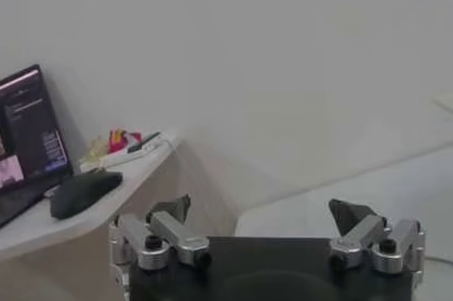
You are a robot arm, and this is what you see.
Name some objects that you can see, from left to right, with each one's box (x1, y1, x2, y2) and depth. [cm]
- black computer mouse: [50, 170, 122, 219]; 48.7 cm
- white power strip: [80, 135, 164, 173]; 68.4 cm

